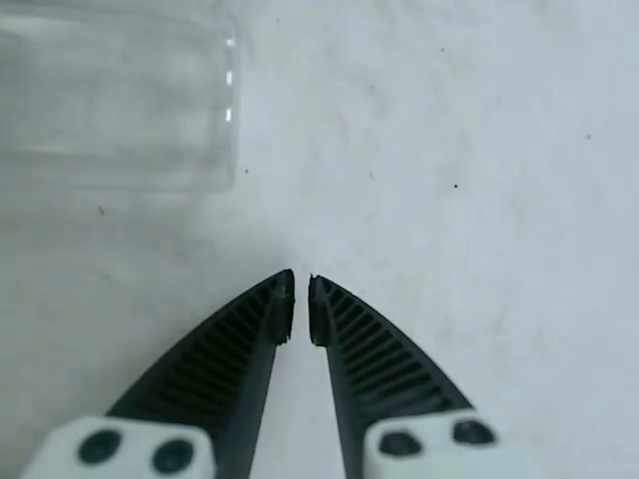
depth reading for the spot at (161, 27): 13.3 cm
viewer distance to the spot at (178, 214): 13.6 cm
the spot at (600, 463) distance to camera: 16.4 cm
the spot at (600, 463) → the spot at (178, 214) length: 17.2 cm
the spot at (125, 75) depth estimate: 13.1 cm
